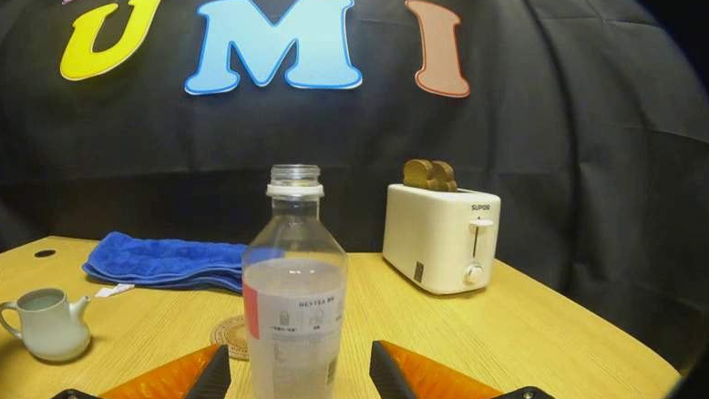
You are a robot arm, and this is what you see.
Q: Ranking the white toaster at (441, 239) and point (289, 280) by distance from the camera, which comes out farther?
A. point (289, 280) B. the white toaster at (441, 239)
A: B
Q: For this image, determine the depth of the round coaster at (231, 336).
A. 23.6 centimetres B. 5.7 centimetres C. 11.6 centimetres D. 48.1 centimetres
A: A
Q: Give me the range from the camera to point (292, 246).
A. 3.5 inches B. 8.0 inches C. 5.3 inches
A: C
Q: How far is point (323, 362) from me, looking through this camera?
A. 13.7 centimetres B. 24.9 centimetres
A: A
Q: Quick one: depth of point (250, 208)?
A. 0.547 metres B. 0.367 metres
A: A
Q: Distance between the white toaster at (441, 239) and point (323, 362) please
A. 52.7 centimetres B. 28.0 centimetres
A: B
